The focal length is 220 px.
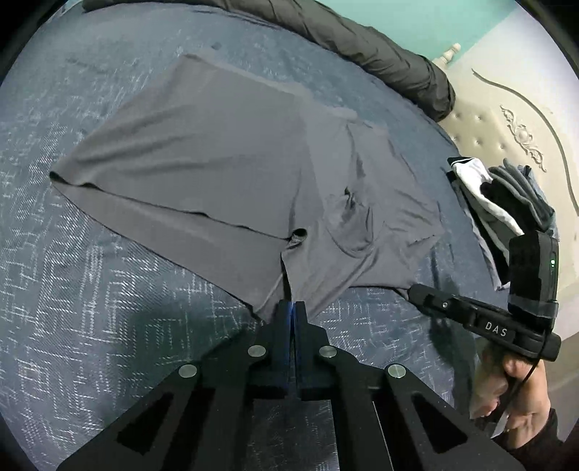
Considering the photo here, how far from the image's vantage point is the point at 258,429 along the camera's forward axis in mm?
83

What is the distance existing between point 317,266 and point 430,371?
0.513ft

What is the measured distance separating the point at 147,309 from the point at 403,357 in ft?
0.597

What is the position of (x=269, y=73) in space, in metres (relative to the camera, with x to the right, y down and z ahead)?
(-0.029, -0.242, 0.245)

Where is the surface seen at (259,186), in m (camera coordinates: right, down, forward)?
(-0.021, -0.041, 0.152)

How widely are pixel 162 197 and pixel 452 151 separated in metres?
1.103

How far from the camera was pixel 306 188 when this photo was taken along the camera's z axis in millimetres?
174

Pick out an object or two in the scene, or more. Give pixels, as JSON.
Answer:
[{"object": "blue patterned bedspread", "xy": [91, 308]}, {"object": "dark rolled duvet", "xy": [362, 47]}, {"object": "tufted cream headboard", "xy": [499, 127]}]

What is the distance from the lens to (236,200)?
0.455 ft

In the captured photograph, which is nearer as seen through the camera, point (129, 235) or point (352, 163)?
point (129, 235)

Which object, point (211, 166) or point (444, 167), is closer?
point (211, 166)

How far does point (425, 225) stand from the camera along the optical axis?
269mm

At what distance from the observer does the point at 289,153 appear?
0.182 metres

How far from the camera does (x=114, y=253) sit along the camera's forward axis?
0.292 feet

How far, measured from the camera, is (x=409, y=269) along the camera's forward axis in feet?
0.663

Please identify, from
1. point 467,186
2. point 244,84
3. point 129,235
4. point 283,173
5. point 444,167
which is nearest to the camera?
point 129,235

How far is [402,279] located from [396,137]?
1.163 ft

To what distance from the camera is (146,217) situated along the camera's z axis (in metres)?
0.105
